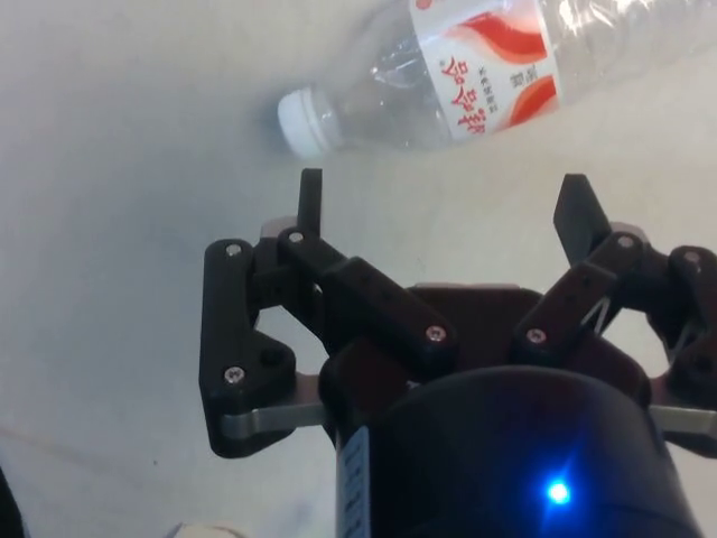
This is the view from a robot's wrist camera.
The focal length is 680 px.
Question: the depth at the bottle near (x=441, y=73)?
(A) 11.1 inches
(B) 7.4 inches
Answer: (A) 11.1 inches

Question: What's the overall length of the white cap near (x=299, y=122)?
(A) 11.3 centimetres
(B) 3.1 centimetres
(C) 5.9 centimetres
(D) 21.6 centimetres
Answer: (B) 3.1 centimetres

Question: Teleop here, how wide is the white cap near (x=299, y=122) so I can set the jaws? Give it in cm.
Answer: 1.8 centimetres

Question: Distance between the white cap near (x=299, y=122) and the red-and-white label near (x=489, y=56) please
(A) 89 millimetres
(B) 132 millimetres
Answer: (A) 89 millimetres

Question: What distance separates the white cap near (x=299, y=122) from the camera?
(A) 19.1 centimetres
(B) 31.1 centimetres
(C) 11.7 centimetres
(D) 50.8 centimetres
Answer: (B) 31.1 centimetres

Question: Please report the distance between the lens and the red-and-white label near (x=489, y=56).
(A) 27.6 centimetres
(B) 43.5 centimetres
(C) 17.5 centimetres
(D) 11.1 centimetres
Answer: (A) 27.6 centimetres

